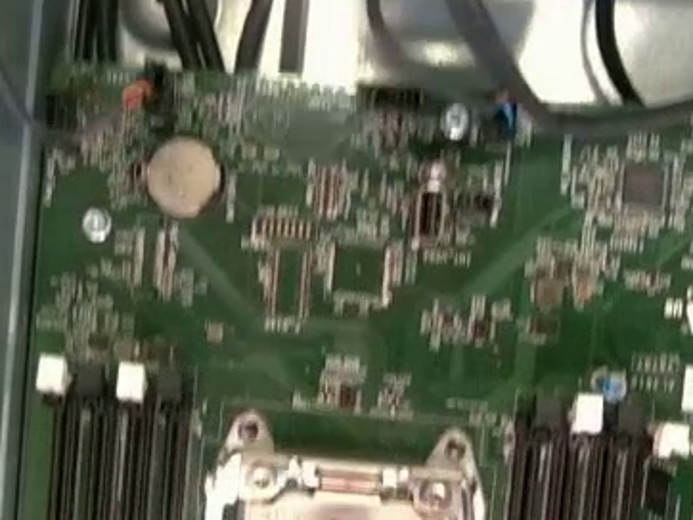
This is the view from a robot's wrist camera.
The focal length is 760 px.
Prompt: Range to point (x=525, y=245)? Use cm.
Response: About 20.8 cm

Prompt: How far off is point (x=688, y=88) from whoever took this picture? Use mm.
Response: About 225 mm

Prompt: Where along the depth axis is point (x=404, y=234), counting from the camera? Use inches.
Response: About 8.2 in

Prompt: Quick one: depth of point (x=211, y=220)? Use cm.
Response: About 20.6 cm

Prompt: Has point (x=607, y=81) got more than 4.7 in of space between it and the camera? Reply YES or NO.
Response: YES

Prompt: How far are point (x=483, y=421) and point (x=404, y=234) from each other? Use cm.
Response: About 5.5 cm

